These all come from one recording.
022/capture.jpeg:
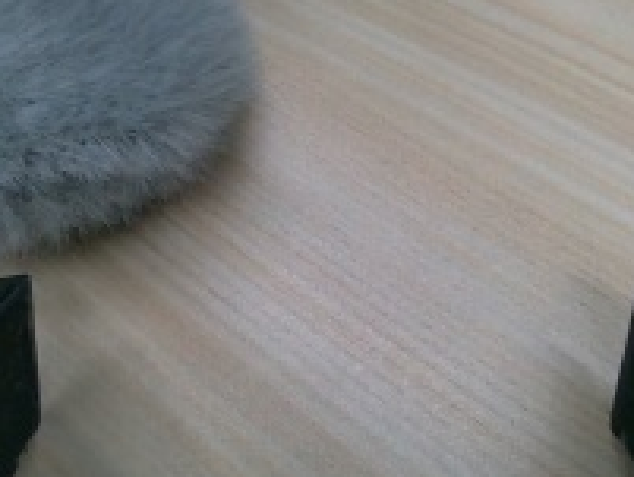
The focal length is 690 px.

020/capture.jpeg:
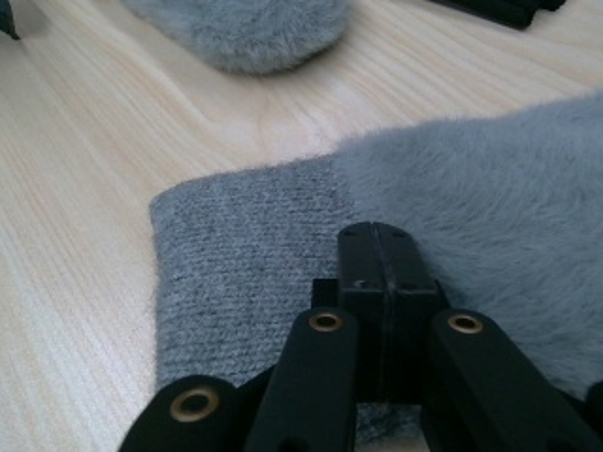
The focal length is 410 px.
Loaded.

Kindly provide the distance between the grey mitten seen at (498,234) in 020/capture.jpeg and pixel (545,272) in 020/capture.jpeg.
1.6 cm.
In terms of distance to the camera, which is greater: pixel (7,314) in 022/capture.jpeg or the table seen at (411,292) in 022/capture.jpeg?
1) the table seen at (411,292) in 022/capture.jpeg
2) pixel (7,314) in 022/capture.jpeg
1
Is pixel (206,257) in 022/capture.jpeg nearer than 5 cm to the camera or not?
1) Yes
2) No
2
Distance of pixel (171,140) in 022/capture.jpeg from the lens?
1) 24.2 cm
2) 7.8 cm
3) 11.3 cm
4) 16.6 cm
3
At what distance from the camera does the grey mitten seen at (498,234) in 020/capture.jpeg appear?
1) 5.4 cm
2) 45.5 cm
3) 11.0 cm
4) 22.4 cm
3
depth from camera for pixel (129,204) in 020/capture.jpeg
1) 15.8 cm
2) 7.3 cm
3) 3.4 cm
1
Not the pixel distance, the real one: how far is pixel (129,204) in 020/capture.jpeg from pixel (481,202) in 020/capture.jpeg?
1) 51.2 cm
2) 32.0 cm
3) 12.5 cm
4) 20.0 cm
3
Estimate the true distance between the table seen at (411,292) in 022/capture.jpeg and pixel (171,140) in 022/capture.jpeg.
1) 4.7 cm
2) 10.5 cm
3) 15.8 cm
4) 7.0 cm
1
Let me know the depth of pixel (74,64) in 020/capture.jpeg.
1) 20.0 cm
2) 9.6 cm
1
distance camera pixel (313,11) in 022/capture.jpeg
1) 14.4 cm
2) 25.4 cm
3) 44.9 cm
1
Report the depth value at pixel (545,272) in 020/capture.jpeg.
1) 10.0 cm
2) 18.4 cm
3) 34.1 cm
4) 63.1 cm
1
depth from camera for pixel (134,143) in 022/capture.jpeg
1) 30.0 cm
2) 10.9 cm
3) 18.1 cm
2
